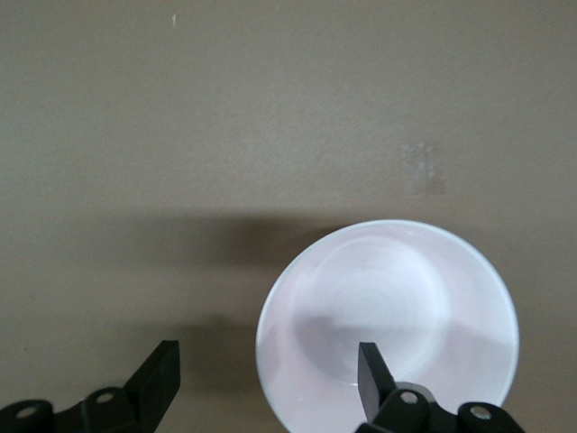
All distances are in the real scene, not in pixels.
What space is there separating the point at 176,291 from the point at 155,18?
0.499ft

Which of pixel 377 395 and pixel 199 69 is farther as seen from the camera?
pixel 199 69

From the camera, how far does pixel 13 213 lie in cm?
19.8

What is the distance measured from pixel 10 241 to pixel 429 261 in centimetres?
23.9

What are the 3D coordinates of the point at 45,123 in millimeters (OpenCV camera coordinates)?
(-137, -54, 193)

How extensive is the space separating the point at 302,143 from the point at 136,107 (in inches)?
3.71

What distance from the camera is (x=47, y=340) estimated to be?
20.4 centimetres

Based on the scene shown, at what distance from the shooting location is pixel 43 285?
0.202m

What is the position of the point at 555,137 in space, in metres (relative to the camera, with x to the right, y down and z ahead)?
(0.149, -0.047, 0.195)

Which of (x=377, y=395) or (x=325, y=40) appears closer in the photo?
(x=377, y=395)

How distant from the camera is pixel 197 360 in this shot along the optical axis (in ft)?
0.675

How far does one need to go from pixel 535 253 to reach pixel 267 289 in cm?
15.8

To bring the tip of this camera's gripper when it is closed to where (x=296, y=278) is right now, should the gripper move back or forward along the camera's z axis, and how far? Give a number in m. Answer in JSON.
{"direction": "forward", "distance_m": 0.032}

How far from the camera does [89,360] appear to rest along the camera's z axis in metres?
0.205

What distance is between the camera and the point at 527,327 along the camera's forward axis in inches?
8.09

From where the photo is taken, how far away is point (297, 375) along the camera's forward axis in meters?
0.191

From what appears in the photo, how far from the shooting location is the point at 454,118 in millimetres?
194

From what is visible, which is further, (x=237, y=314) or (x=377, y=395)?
(x=237, y=314)

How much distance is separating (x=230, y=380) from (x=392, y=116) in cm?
17.9

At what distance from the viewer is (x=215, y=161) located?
0.642ft

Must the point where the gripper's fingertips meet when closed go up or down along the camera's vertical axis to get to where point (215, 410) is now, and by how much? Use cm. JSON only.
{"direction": "down", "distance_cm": 5.2}

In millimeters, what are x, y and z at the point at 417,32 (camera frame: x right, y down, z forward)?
(69, -103, 190)

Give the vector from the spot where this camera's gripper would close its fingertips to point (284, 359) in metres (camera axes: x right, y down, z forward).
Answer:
(0.007, 0.013, 0.023)

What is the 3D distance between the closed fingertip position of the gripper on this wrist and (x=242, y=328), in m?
0.044
